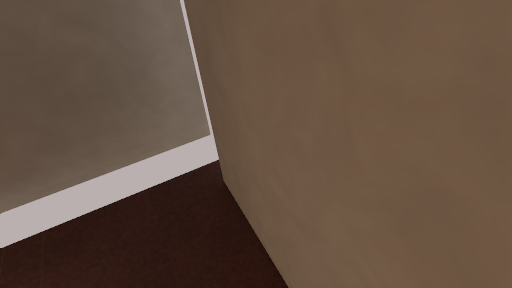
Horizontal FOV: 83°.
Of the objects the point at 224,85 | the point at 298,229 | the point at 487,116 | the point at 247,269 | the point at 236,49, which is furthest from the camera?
the point at 247,269

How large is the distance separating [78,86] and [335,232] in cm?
314.8

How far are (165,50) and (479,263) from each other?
3454 mm

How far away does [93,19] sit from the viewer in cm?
291.7

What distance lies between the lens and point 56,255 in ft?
10.156

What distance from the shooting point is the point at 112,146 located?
12.449ft

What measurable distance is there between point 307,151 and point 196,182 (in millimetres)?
2635

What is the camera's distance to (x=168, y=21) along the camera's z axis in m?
3.260

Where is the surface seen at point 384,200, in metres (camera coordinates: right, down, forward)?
(0.434, 0.191, 0.975)

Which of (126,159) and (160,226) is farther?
(126,159)

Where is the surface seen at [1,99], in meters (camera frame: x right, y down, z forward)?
(-2.581, -0.451, 2.929)

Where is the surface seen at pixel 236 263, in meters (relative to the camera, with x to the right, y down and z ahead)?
(-0.194, 1.191, 2.880)

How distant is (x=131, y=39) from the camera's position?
3184 millimetres

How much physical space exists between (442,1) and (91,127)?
3785 mm

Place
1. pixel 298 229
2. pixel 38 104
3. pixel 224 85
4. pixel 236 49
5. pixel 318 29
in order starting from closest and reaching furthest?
pixel 318 29 < pixel 236 49 < pixel 298 229 < pixel 224 85 < pixel 38 104

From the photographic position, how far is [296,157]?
147.9cm

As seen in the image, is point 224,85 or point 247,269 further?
point 247,269

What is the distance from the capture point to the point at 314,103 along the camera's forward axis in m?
1.144

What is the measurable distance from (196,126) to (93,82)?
1.447 meters

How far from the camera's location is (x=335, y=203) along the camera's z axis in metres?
1.288

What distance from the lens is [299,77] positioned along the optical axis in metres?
1.173

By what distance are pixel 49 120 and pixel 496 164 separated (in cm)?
388.8

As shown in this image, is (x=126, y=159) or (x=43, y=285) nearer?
(x=43, y=285)
